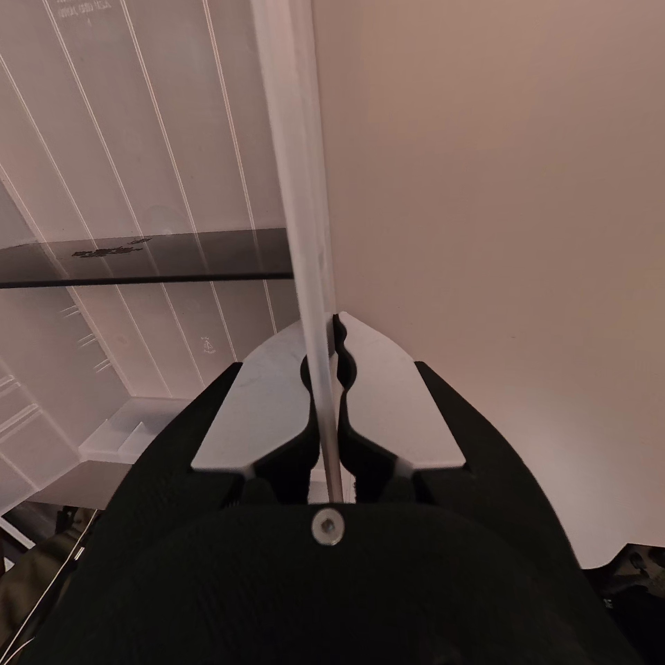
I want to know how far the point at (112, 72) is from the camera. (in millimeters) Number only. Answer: 125
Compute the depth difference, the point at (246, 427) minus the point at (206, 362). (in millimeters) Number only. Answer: -130
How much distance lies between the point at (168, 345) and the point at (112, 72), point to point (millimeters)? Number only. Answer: 148
